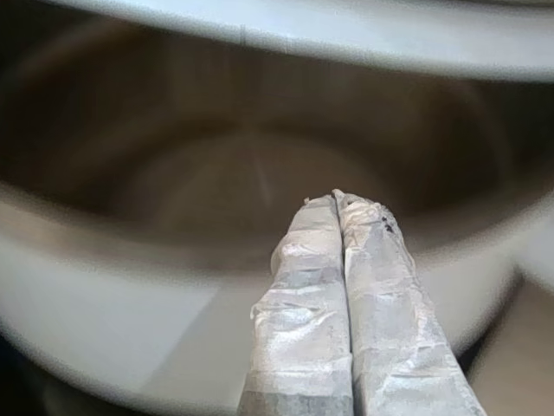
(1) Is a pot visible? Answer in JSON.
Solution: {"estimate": true}
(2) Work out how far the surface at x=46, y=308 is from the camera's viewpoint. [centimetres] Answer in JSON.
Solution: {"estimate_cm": 18.5}
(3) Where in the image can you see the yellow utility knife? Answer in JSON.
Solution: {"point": null}
